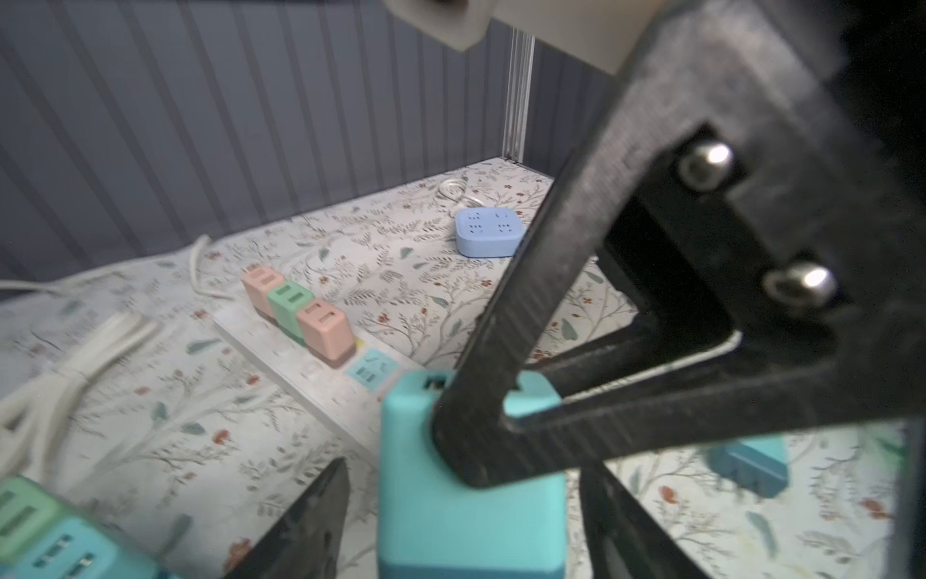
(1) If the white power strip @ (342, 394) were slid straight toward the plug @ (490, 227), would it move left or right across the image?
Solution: right
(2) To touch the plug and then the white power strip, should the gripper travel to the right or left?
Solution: left
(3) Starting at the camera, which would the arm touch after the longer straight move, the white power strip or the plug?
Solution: the plug
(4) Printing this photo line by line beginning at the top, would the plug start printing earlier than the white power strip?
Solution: yes
